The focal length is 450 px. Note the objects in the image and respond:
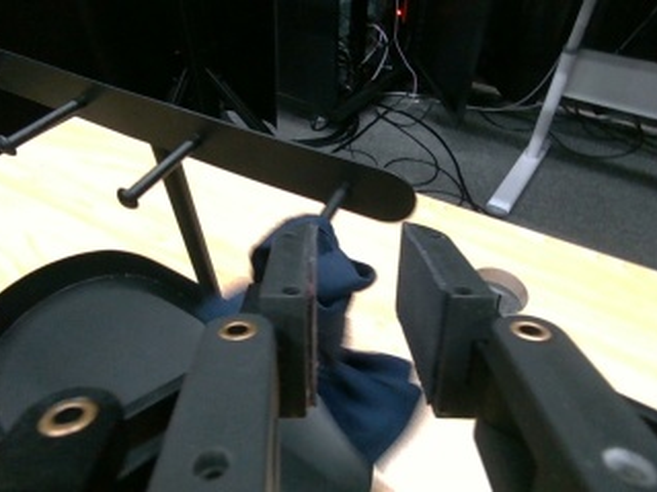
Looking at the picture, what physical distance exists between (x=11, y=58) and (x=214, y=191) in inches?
9.91

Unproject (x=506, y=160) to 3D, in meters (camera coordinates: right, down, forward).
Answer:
(0.630, -0.303, 1.590)

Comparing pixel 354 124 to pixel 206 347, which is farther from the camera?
pixel 354 124

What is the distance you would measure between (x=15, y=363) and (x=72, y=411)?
32.4 cm

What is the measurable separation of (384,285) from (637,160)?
1.648 metres

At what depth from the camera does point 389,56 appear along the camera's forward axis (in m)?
1.804

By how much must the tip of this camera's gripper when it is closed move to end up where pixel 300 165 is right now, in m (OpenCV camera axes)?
(-0.017, -0.036, 0.050)

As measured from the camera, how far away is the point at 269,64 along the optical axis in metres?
1.490

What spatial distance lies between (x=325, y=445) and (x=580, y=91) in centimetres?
149.8

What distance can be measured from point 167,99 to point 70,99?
1423 mm

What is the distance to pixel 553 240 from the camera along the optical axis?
1.292 ft

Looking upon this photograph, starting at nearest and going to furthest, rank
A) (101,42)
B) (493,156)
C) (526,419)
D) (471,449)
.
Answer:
(526,419)
(471,449)
(101,42)
(493,156)

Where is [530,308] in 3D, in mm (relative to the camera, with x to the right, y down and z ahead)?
(154, 48, 342)

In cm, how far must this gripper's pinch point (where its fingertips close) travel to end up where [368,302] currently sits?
23.9

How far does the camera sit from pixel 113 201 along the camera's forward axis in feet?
1.465

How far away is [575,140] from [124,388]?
5.959 feet

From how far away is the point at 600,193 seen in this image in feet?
4.800

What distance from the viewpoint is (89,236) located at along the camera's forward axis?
1.346 feet

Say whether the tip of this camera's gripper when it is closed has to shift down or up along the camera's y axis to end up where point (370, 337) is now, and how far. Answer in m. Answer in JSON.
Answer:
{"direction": "down", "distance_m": 0.060}

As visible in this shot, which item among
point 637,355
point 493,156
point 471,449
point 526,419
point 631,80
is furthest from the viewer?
point 493,156

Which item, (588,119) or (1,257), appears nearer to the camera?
(1,257)

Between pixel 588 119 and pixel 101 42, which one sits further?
pixel 588 119

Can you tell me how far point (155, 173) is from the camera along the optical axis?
0.164 m

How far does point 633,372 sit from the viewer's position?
0.302 meters

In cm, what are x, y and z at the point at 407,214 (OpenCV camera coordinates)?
(2.7, -1.1, 15.6)

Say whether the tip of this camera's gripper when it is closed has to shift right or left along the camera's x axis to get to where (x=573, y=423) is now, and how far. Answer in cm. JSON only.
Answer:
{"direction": "right", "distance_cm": 2.1}

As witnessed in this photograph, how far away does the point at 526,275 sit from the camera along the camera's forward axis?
365 mm
